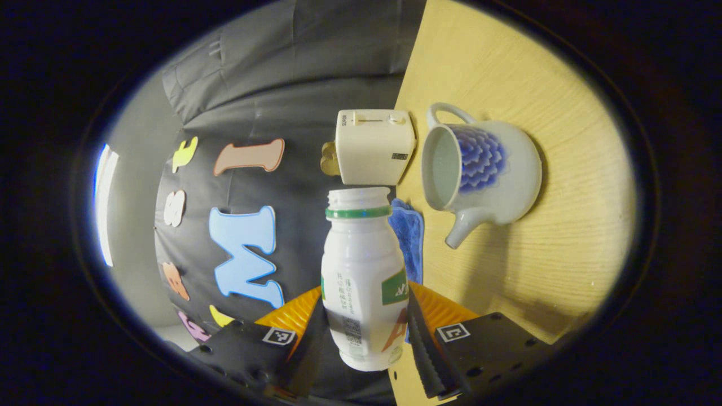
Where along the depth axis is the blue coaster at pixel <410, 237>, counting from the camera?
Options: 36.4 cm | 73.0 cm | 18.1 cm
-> 36.4 cm
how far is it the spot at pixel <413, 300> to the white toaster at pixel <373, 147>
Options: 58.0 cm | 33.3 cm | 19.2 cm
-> 33.3 cm
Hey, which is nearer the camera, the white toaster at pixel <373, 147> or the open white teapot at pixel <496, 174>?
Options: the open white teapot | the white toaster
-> the open white teapot
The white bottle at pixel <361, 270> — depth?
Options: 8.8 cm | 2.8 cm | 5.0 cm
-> 8.8 cm
